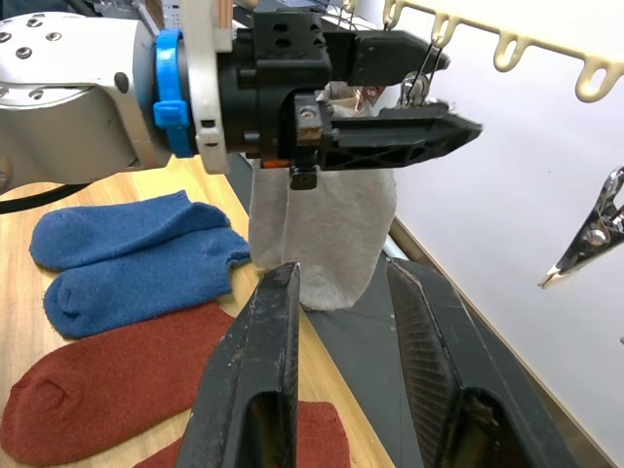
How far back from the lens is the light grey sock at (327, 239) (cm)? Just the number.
29.4
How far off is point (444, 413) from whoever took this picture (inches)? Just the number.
2.4
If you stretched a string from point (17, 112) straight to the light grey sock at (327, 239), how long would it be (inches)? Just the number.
8.1
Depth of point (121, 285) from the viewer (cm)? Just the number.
32.0
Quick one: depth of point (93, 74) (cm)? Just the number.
13.3
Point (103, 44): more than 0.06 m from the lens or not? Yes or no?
Yes
